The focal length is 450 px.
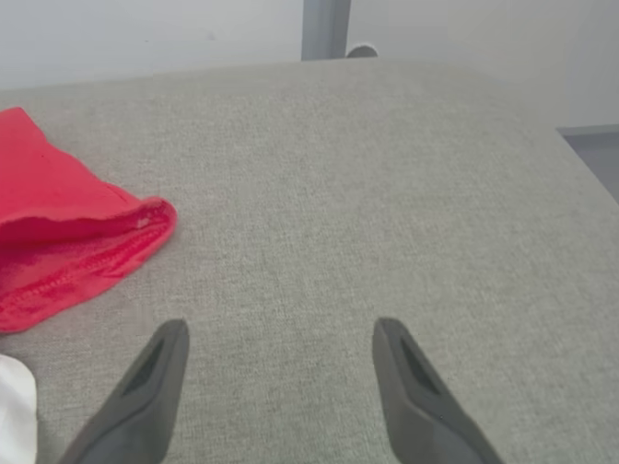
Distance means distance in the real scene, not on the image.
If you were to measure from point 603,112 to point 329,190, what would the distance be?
2.129ft

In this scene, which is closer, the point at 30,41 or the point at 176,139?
the point at 176,139

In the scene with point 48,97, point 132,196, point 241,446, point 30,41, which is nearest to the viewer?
point 241,446

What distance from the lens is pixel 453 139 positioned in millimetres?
289

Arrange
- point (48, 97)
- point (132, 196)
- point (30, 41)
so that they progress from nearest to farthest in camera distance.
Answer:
point (132, 196) → point (48, 97) → point (30, 41)

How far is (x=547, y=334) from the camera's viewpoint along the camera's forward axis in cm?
20.2

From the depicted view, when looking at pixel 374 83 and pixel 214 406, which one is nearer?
pixel 214 406

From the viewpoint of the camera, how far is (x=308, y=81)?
1.063 ft

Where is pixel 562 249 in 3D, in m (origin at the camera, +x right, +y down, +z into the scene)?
(0.126, 0.009, 0.237)

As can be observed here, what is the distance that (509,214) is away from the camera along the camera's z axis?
9.80 inches

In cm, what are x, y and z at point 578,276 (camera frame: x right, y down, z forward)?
(12.9, 2.2, 22.6)

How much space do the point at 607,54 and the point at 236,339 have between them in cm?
68.1

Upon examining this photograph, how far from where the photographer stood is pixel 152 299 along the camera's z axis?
198mm

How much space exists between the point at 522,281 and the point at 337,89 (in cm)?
17.6

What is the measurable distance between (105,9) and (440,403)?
47.1 cm

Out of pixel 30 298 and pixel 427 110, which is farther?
pixel 427 110

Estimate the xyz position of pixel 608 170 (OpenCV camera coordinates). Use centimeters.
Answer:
(47.1, -9.6, 75.2)

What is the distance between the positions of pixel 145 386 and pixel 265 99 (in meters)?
0.254

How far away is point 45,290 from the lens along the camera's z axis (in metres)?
0.185

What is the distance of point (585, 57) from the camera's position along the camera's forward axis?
632 mm

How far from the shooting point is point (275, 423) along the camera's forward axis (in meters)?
0.168

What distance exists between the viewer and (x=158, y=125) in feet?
0.921

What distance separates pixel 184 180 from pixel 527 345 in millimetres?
185
